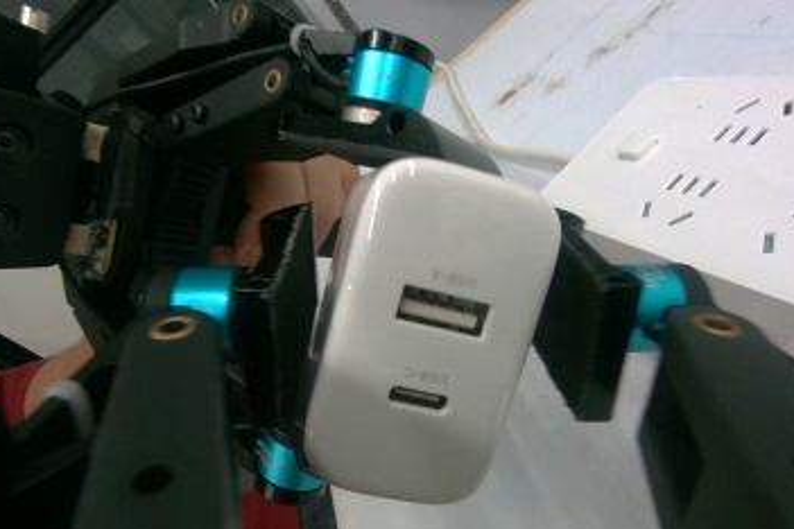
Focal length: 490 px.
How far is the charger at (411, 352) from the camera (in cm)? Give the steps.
Actual size ≈ 5.4 cm
Edges: (366, 493), (471, 170)
Size in pixels = √((471 - 366)² + (493 - 170)²) = 340 px
Depth = focal length · actual size / size in pixels = 490 · 5.4 / 340 = 7.8 cm
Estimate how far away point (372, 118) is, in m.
0.10
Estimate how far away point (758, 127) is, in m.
0.17
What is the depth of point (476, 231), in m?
0.07
